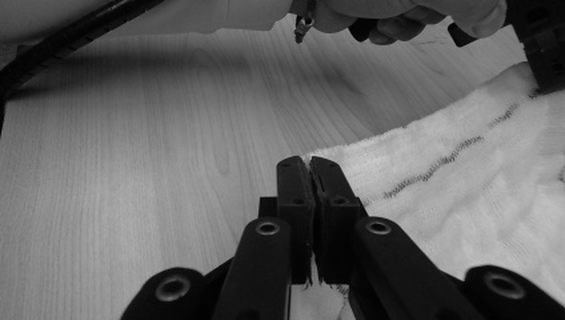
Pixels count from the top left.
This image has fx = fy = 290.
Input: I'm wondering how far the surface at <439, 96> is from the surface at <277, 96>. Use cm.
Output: 15.1
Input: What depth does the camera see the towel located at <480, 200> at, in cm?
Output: 19.6
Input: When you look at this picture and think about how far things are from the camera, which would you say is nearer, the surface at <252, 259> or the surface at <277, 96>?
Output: surface at <252, 259>
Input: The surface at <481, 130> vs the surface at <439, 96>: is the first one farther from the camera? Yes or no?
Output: No.
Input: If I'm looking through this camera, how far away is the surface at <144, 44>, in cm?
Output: 24.0
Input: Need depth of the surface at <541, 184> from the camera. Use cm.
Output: 21.1
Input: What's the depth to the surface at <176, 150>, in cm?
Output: 19.0
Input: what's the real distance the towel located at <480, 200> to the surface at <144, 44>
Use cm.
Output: 28.2
